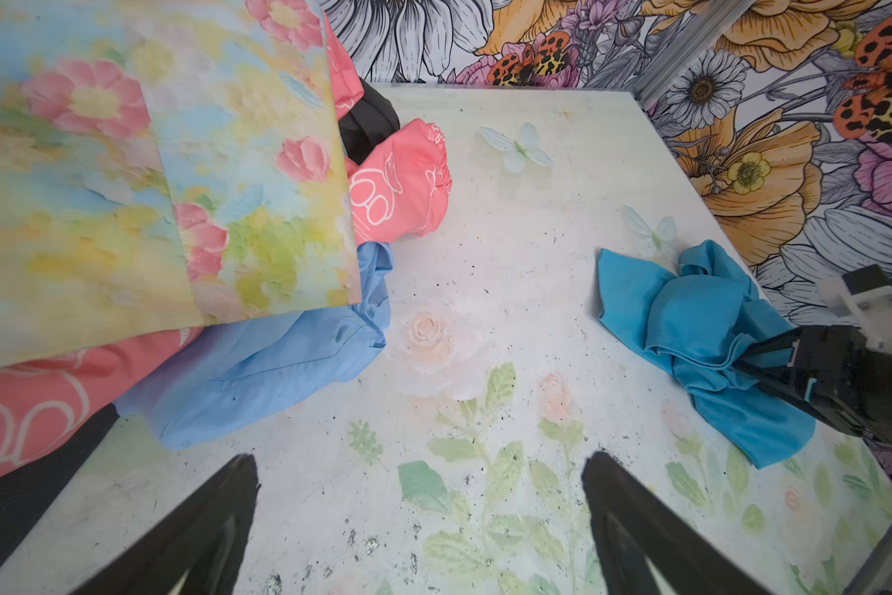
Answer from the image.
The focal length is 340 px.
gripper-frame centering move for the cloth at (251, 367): 11.5 cm left / 6.4 cm down
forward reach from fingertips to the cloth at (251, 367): 12.3 cm
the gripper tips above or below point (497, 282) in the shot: below
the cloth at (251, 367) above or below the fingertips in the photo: above
